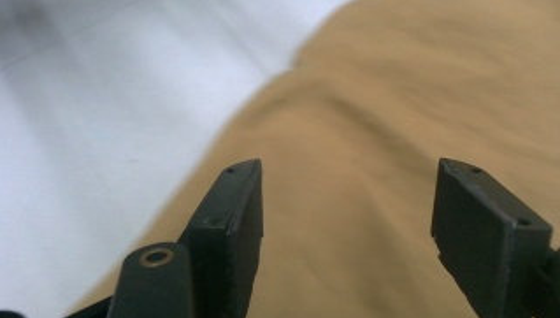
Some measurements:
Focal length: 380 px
Guess how far pixel (432, 164) is from the lens.
A. 0.153 m
B. 0.103 m
C. 0.070 m
A
Which object, pixel (181, 178) or pixel (318, 236), has more distance to the camera?
A. pixel (181, 178)
B. pixel (318, 236)
A
Could you check which is nearer to the camera, pixel (255, 287) or pixel (193, 97)?
A. pixel (255, 287)
B. pixel (193, 97)
A
Find the distance between pixel (90, 315) and pixel (255, 287).
A. 0.083 m
B. 0.043 m
C. 0.161 m
A
which one closer to camera, pixel (90, 315) or pixel (492, 50)?
A. pixel (90, 315)
B. pixel (492, 50)
A
Please give distance of pixel (181, 178) from pixel (432, 164).
A. 0.050 m
B. 0.011 m
C. 0.109 m
D. 0.023 m
C
